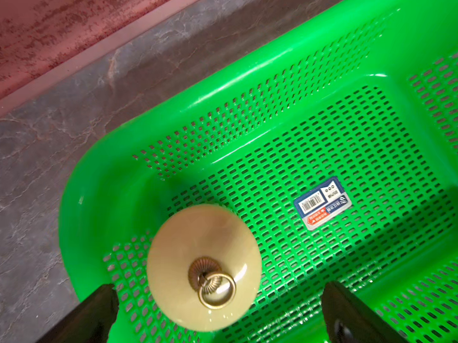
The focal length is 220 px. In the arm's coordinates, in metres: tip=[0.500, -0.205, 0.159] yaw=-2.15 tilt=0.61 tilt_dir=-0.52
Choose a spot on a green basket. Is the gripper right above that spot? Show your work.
Green basket: pixel (382, 99)
Going straight down, the gripper lands at: (222, 264)
Gap right in the image ~ 0.181 m
Gap up in the image ~ 0.147 m
Image right, in the arm's axes = (cos(yaw), sin(yaw)) = (cos(-2.15), sin(-2.15)) = (-0.547, -0.837)
Image up, in the arm's axes = (-sin(yaw), cos(yaw)) = (0.837, -0.547)
Move = gap right * image right + gap up * image up = 0.181 * (-0.547, -0.837) + 0.147 * (0.837, -0.547) = (0.024, -0.232) m
New position = tip + move = (0.500, -0.205) + (0.024, -0.232) = (0.524, -0.437) m
Length of the move = sqrt(0.024**2 + (-0.232)**2) = 0.233 m
Lined up (within 0.02 m)? 0.233 >= 0.02, so no
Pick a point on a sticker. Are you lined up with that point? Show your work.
Sticker: pixel (325, 201)
Going straight down, the gripper lands at: (222, 264)
Gap right in the image ~ 0.110 m
Gap up in the image ~ 0.038 m
Image right, in the arm's axes = (cos(yaw), sin(yaw)) = (cos(-2.15), sin(-2.15)) = (-0.547, -0.837)
Image up, in the arm's axes = (-sin(yaw), cos(yaw)) = (0.837, -0.547)
Move = gap right * image right + gap up * image up = 0.110 * (-0.547, -0.837) + 0.038 * (0.837, -0.547) = (-0.028, -0.113) m
New position = tip + move = (0.500, -0.205) + (-0.028, -0.113) = (0.472, -0.318) m
Length of the move = sqrt((-0.028)**2 + (-0.113)**2) = 0.116 m
Lined up (within 0.02 m)? 0.116 >= 0.02, so no
